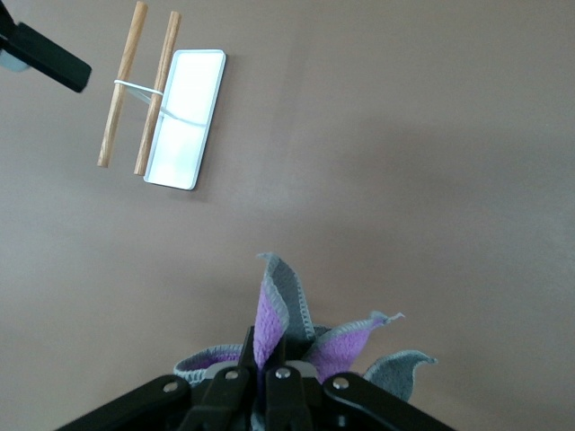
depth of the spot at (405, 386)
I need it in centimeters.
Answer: Roughly 18.8 cm.
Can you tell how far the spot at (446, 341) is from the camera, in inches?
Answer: Roughly 16.2 in.
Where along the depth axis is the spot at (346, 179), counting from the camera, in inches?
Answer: Roughly 18.9 in.
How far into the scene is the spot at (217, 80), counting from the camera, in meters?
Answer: Roughly 0.574 m.
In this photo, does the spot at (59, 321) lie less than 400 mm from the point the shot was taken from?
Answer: No.
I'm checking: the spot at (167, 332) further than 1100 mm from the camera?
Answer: No.
